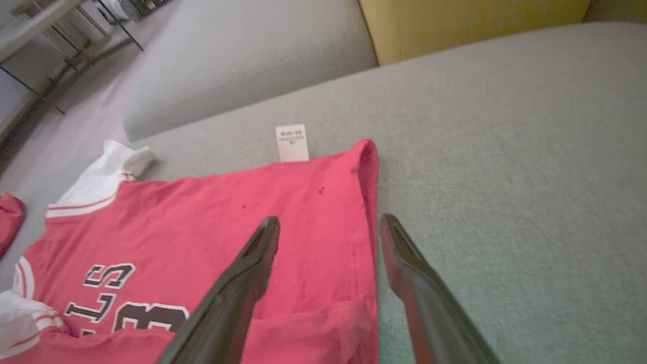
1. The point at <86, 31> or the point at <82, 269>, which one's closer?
the point at <82, 269>
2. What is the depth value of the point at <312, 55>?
17.9 inches
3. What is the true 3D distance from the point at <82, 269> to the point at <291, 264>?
9.2 inches
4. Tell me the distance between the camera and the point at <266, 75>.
18.4 inches
